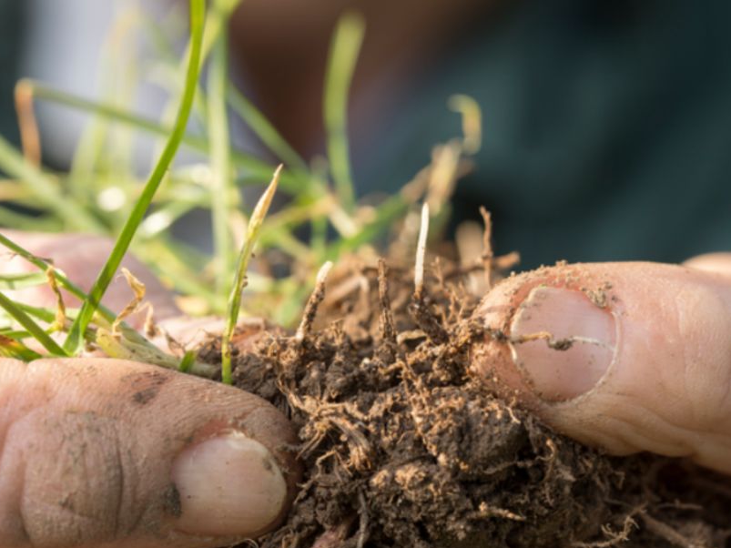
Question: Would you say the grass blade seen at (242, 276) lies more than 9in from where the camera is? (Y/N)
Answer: N

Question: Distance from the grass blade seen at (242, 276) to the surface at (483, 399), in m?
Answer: 0.034m

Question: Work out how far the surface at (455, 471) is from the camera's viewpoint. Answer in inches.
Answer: 5.1in

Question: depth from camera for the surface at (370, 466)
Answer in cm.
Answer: 13.2cm

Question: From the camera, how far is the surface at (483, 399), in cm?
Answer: 13.5cm

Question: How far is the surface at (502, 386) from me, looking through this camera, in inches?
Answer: 5.3in

